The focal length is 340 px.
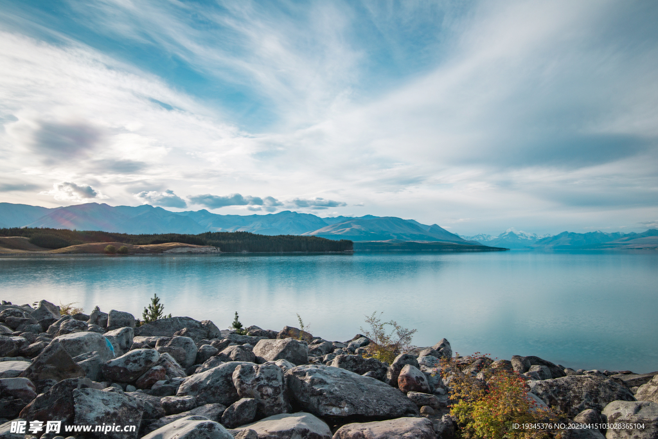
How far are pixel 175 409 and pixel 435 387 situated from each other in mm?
6785

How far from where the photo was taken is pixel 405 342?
17516 mm

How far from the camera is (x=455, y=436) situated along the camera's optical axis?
6867 millimetres

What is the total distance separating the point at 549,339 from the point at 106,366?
2691 cm

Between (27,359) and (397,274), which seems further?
(397,274)

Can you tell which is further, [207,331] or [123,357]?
[207,331]

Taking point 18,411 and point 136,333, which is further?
point 136,333

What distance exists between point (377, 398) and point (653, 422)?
5.35 meters

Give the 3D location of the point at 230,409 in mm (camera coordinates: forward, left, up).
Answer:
(6766, 1962, -3783)

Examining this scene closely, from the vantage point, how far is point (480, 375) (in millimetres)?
9969

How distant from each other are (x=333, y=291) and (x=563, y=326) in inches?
975

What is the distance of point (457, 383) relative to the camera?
8453 millimetres

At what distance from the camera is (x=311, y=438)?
237 inches

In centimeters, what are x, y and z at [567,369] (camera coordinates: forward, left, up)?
(1518, -1062, -671)

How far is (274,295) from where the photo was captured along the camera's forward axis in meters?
40.7

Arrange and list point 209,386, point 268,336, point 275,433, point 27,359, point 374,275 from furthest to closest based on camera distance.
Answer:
point 374,275, point 268,336, point 27,359, point 209,386, point 275,433

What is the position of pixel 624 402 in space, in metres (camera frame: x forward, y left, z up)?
(7.35, -6.38, -3.96)

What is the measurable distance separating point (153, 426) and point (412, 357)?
7.74 m

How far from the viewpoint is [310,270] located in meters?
73.6

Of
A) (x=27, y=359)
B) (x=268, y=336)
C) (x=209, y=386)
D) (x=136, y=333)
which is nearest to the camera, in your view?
(x=209, y=386)

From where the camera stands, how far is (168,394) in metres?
7.73

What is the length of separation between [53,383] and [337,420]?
19.2 feet

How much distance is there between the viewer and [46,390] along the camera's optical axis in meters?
6.80
